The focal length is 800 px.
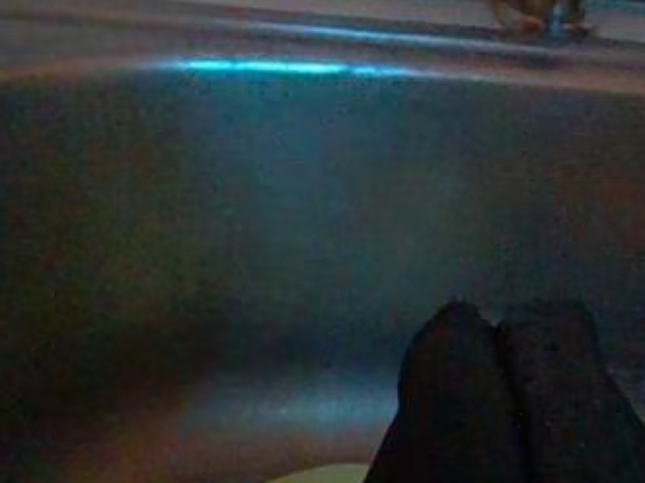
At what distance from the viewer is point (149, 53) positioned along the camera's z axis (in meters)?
0.271

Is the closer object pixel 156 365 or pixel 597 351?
pixel 597 351

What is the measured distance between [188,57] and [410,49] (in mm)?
79

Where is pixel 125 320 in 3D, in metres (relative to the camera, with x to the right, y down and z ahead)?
(-0.071, 0.029, 0.299)

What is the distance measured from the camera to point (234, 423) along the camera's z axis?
322mm

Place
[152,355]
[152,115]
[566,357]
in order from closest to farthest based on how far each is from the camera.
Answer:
[566,357] → [152,115] → [152,355]

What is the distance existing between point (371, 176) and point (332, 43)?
5.0cm

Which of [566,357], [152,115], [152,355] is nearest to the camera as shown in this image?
[566,357]

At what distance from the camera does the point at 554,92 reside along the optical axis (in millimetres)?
290

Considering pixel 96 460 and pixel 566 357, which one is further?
pixel 96 460

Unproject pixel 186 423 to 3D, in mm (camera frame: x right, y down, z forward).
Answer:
(-54, 73, 320)

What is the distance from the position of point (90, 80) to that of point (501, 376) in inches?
8.40

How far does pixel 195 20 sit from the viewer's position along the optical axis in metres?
0.291

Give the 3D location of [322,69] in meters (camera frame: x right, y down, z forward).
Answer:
(0.001, -0.060, 0.281)

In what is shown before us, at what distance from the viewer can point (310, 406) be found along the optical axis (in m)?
0.329

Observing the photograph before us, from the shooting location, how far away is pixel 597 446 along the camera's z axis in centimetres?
6.3

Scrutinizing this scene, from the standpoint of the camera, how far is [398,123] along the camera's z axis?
0.290 meters

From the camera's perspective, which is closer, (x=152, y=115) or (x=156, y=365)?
(x=152, y=115)

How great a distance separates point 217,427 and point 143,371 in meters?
0.037

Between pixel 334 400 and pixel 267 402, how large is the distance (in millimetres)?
28

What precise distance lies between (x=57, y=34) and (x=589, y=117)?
0.190m

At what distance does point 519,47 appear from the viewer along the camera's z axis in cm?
29.6

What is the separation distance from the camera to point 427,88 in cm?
28.5
